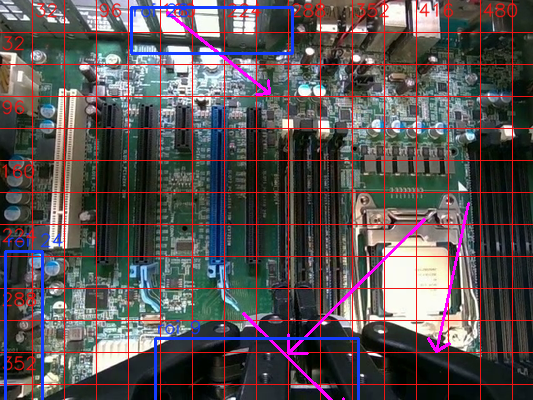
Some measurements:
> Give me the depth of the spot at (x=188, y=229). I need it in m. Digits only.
0.190
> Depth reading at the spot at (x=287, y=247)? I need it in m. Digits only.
0.192
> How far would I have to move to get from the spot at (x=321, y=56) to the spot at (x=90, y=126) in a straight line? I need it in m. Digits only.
0.147
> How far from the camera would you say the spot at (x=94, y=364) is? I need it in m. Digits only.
0.169
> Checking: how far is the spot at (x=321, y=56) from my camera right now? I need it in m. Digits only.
0.207
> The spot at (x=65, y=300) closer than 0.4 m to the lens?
yes
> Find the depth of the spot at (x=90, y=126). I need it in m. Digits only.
0.188
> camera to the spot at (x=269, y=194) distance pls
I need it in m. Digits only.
0.196
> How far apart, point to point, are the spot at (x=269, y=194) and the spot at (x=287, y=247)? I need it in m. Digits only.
0.033
